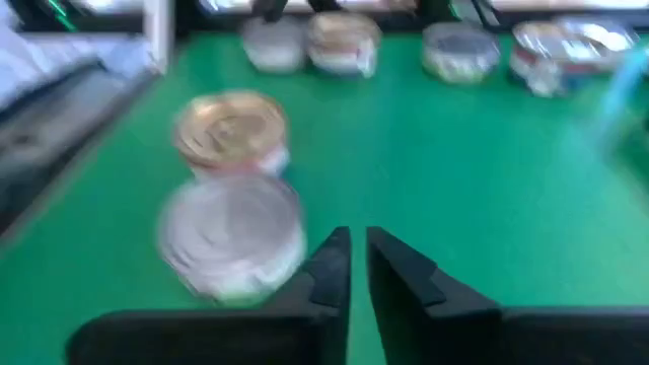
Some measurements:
Operator: distance gripper fingertips→the silver-lidded tin @ [460, 57]?
Robot: Distance from the claw tips to the silver-lidded tin @ [460, 57] is estimated at 32.4cm.
Operator: Measure how far the silver tin @ [233, 242] is from the gripper's fingertips.
Robot: Straight-line range from the fingertips to the silver tin @ [233, 242]: 11.0cm.
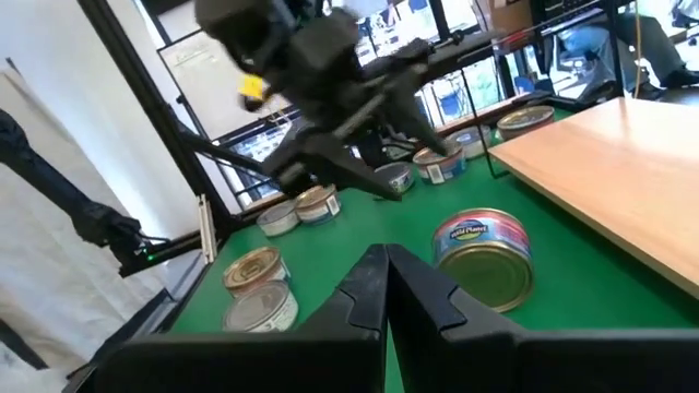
Operator: distance gripper fingertips→the silver-lidded tin @ [263, 312]?
Robot: Distance from the claw tips to the silver-lidded tin @ [263, 312] is estimated at 32.0cm.
Operator: Measure how far the gold-lidded tin @ [258, 268] is from the gripper's fingertips.
Robot: Straight-line range from the fingertips to the gold-lidded tin @ [258, 268]: 39.4cm.
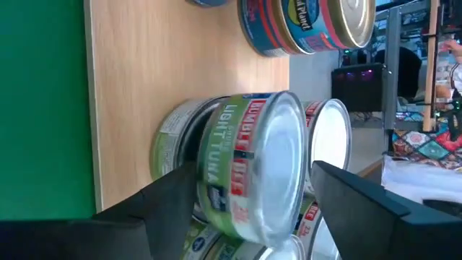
Operator: distance gripper fingertips→the blue-and-red labelled round tin @ [307, 13]?
Robot: Distance from the claw tips to the blue-and-red labelled round tin @ [307, 13] is estimated at 12.3cm.
